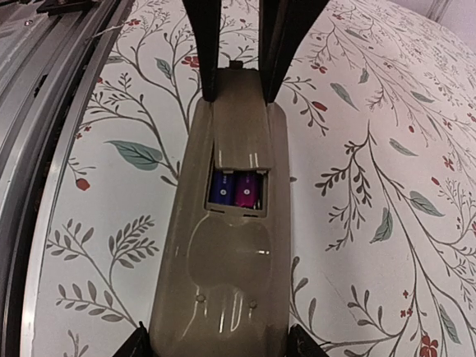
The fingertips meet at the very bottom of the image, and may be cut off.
up or down, gripper frame, gripper line to the floral cloth at pixel (x=378, y=99), how far
3.0 inches up in the tool frame.
